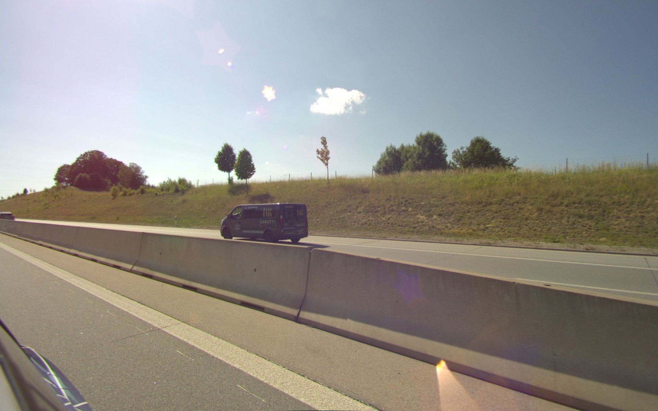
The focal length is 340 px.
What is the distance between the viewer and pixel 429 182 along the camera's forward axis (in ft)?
91.3

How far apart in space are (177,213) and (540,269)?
44.3 m

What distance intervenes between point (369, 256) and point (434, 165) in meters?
37.2

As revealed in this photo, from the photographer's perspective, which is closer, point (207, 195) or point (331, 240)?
point (331, 240)

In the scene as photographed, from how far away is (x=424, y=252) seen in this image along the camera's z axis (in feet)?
41.5

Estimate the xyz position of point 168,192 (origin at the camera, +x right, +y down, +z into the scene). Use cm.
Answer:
(-2810, -210, 6191)

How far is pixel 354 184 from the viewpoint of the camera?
32986mm

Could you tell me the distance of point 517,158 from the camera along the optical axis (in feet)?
199

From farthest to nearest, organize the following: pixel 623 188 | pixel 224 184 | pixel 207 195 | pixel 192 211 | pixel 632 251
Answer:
pixel 224 184, pixel 207 195, pixel 192 211, pixel 623 188, pixel 632 251

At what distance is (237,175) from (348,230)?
97.7 feet

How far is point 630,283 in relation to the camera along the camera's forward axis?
719cm

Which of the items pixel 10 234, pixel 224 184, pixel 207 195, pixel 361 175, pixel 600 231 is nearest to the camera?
pixel 600 231

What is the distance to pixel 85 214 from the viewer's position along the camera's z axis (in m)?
70.4

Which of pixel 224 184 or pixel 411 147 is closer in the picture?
pixel 411 147

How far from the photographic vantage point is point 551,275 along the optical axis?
317 inches

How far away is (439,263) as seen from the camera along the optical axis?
10.1 meters

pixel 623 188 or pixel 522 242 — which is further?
pixel 623 188

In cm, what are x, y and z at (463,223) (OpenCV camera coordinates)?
(809, 107, 1976)

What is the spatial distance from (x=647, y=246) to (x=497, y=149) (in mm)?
50772

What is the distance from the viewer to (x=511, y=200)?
20.1 m

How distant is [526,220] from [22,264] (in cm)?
2106

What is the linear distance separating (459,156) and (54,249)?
61782mm

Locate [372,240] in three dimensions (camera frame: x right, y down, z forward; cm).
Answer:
(247, 182, 1758)
